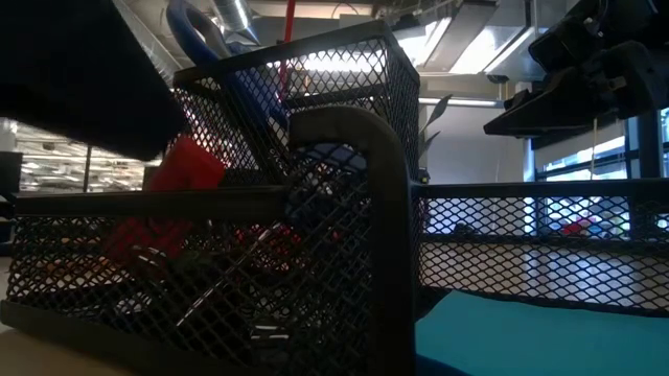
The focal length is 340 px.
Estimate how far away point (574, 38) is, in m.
0.351
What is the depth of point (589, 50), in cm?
35.1
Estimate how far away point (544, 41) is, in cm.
37.6
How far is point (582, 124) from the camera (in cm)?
33.5
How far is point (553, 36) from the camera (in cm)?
36.1
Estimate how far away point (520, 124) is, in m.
0.351
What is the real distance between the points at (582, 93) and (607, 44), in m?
0.127
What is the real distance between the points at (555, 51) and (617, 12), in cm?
7.6
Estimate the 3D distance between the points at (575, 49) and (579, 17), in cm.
3.0
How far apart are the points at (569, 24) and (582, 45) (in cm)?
2.6
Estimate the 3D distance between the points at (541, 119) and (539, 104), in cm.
1.5
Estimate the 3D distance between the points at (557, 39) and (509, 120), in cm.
10.3
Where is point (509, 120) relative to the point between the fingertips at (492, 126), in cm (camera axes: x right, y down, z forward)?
0.7, -0.3, -2.2
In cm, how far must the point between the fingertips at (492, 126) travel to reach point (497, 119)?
2.5
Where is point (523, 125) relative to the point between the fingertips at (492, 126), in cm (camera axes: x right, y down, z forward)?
2.0, 0.3, -2.4
